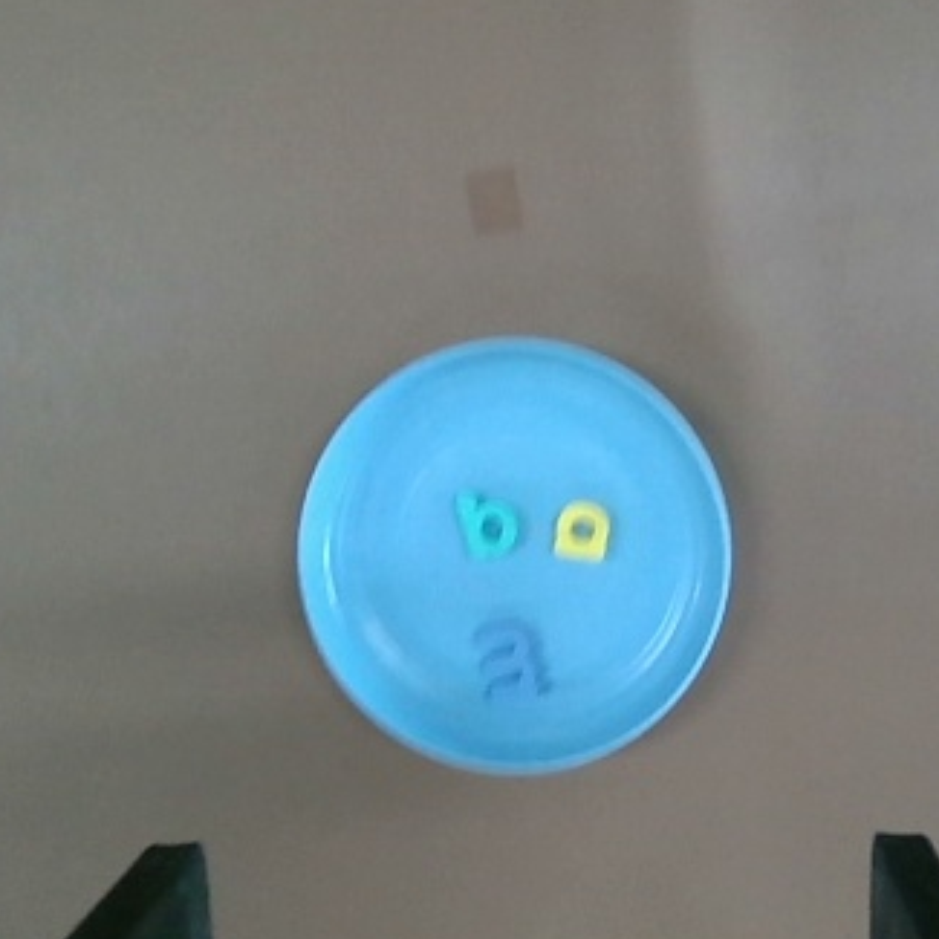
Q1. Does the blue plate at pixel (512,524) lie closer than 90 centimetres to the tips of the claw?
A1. yep

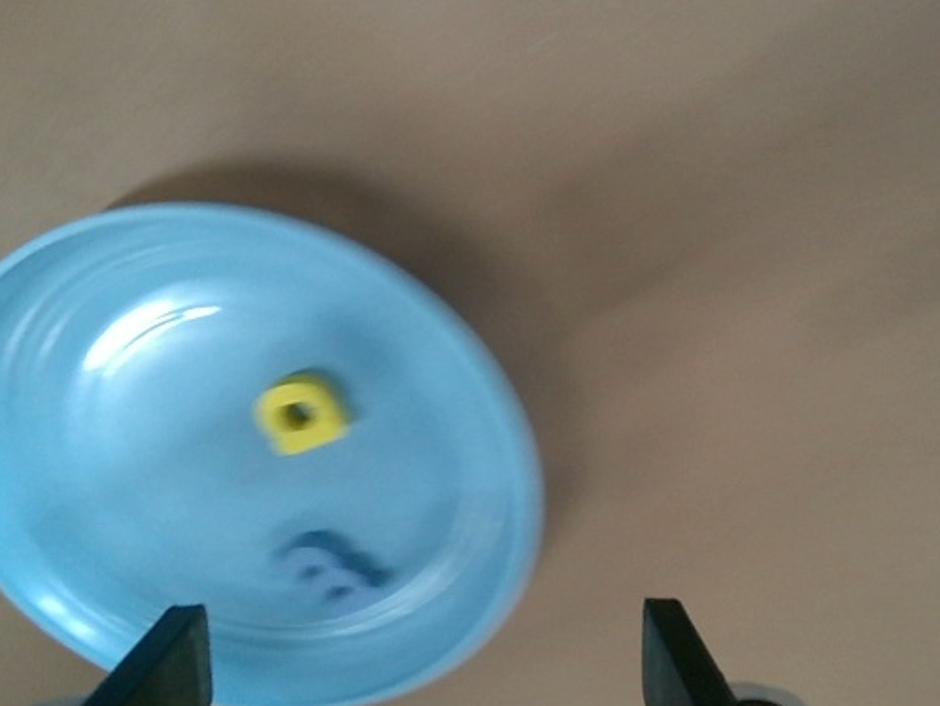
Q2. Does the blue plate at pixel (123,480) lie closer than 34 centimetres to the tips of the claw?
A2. yep

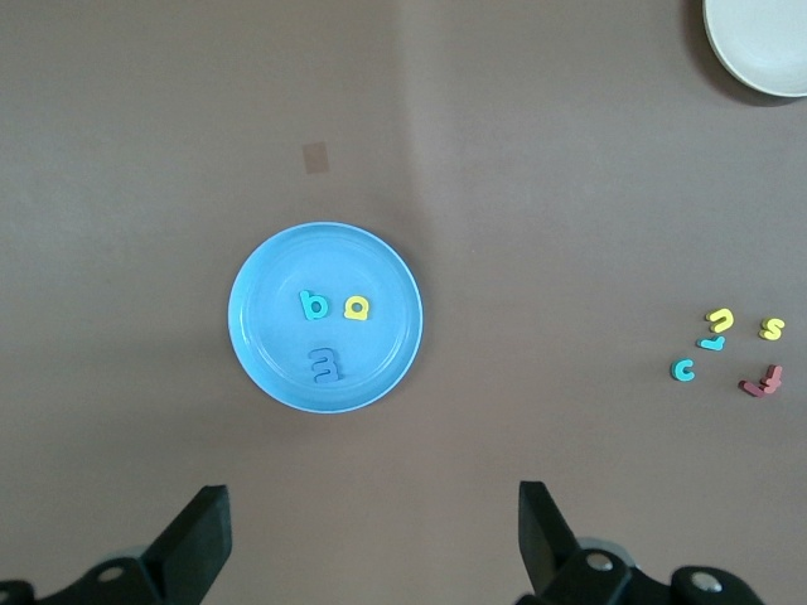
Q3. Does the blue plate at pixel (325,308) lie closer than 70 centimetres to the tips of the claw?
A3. yep

